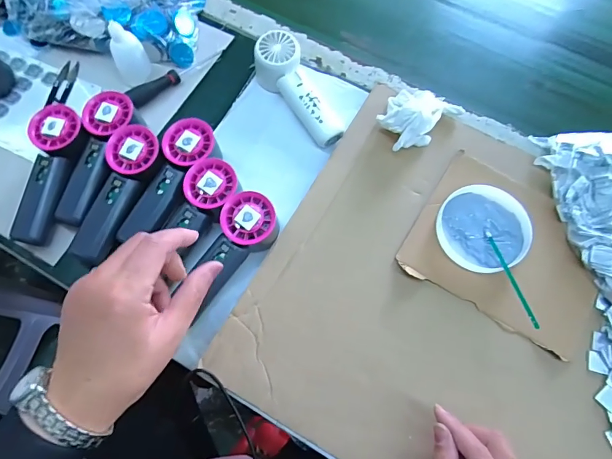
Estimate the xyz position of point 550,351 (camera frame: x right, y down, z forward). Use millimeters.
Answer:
(253, 126, 411)

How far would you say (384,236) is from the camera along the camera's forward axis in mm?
461

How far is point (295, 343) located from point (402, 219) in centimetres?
18.5

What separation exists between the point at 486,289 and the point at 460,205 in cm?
9.9

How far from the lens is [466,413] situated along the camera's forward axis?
398 mm

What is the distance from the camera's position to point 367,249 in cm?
45.9

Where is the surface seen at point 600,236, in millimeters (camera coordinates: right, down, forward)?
(322, 8, 435)

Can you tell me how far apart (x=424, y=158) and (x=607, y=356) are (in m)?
0.287

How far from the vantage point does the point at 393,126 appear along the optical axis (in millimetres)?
474

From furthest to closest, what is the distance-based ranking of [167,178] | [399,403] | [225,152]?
[225,152] → [167,178] → [399,403]

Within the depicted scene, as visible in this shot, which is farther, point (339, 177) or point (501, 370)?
point (339, 177)

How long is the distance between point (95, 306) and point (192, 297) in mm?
67

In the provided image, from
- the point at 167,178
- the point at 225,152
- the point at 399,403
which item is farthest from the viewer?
the point at 225,152

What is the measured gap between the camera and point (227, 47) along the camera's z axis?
1.848ft

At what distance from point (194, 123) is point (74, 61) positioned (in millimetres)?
236

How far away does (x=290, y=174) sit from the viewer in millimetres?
488

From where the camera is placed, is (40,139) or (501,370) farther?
(40,139)

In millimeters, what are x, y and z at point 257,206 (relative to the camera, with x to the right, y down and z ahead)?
(-51, -25, 424)

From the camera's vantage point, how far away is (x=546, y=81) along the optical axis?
1.925 feet

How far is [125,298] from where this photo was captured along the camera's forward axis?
0.268 metres

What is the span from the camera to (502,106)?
0.634 metres

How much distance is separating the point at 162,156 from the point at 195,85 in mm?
146
